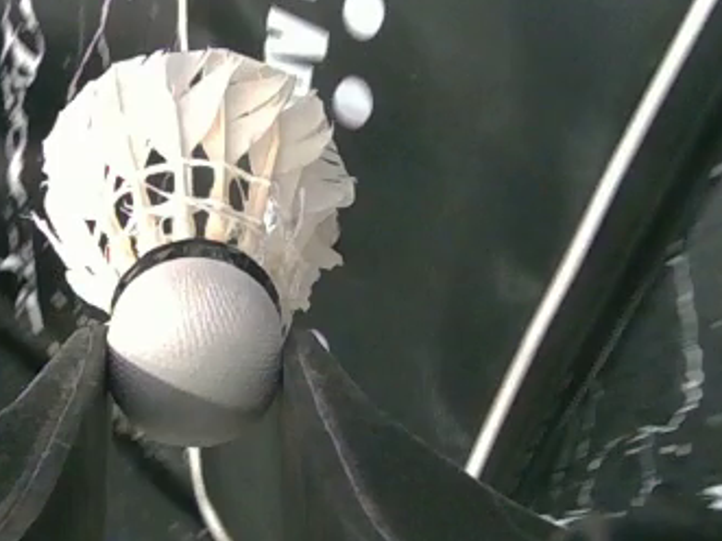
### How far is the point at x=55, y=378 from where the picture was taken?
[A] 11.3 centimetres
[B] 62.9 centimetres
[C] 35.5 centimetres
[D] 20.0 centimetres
[A]

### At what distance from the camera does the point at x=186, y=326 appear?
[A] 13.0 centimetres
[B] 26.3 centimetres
[A]

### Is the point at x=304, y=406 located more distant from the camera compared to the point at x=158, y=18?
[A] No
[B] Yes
[A]

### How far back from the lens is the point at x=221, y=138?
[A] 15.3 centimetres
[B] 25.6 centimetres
[A]

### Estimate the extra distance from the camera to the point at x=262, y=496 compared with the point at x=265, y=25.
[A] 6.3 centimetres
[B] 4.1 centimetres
[A]

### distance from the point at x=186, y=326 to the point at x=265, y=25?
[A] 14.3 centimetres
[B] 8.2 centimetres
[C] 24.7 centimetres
[A]

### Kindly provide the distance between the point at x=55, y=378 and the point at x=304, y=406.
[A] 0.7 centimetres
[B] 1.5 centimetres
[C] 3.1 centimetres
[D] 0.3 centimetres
[C]

